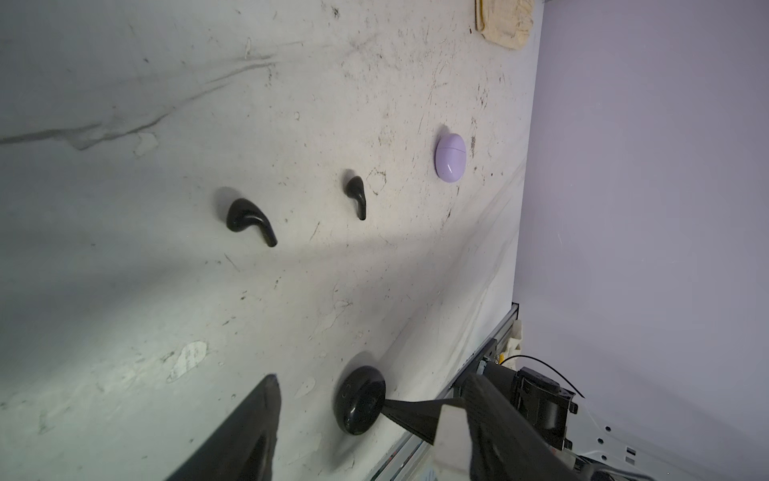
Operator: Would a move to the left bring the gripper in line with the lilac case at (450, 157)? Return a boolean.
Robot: False
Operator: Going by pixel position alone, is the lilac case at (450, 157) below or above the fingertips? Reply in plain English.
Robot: The lilac case at (450, 157) appears above the fingertips in the frame.
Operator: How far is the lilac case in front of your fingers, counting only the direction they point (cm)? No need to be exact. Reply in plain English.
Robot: 23 cm along the approach axis.
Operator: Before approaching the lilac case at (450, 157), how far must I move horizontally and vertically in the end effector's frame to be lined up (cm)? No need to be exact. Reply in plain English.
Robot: You'd move 8 cm to the right and 3 cm up.
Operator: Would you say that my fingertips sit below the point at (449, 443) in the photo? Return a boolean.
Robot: False.
